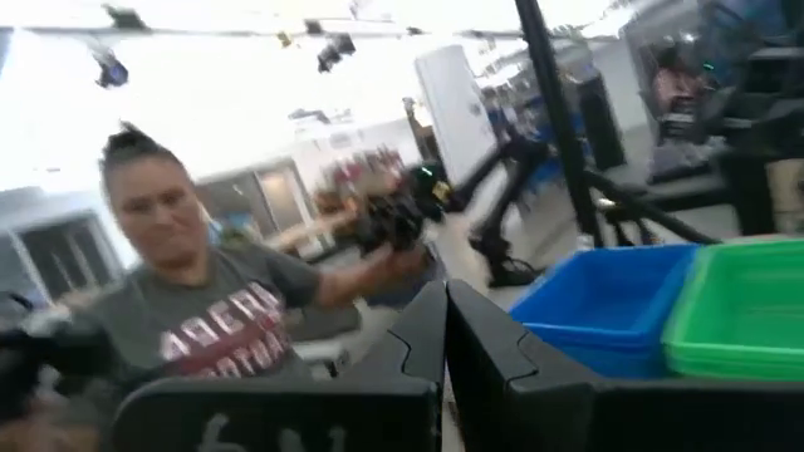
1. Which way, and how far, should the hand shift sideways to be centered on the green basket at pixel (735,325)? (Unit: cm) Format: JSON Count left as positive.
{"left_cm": -24.6}
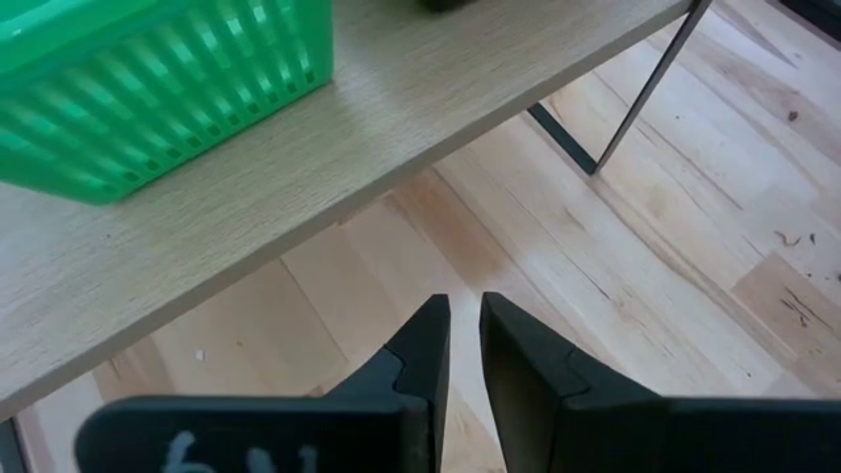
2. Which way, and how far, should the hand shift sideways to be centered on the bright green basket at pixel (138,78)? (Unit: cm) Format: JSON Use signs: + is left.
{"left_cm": 7.7}
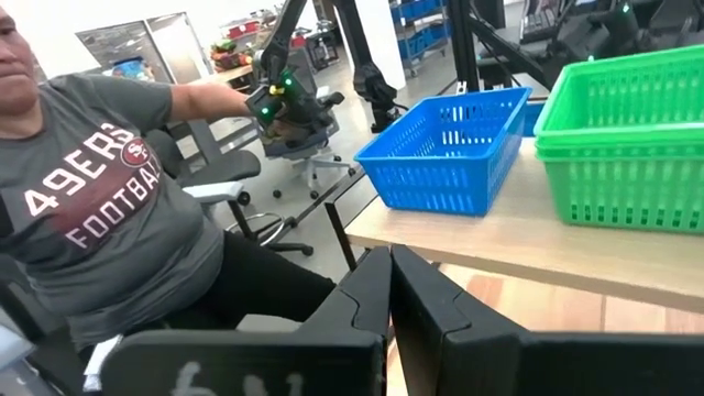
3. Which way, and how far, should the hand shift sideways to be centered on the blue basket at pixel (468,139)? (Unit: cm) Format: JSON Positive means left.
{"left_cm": -11.5}
